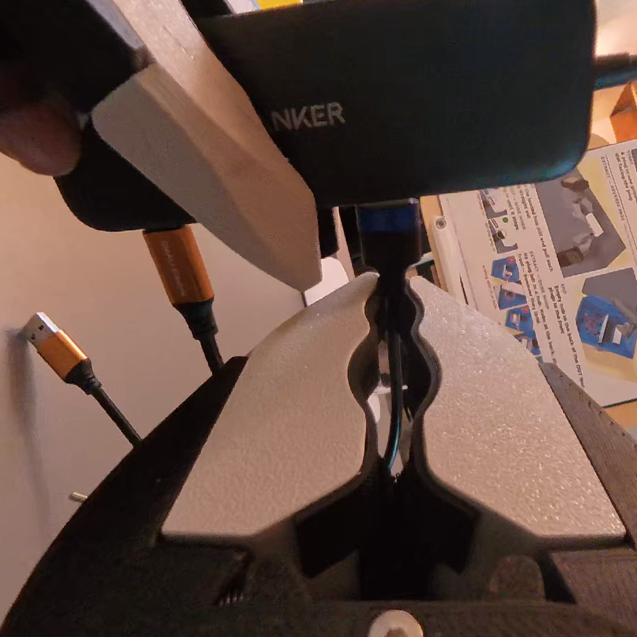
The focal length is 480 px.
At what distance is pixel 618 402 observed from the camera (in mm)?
465

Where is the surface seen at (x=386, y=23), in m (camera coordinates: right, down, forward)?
(0.014, -0.056, 0.088)

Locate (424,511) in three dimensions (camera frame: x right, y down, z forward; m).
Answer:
(0.017, 0.029, 0.070)

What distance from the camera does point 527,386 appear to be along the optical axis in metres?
0.08

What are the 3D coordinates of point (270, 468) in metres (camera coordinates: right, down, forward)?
(-0.006, 0.023, 0.076)

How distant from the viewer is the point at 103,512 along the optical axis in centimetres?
7.3

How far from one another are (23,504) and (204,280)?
143 millimetres

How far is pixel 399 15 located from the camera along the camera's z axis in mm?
87

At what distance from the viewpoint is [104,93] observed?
78mm

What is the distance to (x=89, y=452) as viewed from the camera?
0.806 feet

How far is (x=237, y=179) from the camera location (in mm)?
89

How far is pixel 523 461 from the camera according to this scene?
71 millimetres

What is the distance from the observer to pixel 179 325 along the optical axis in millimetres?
328
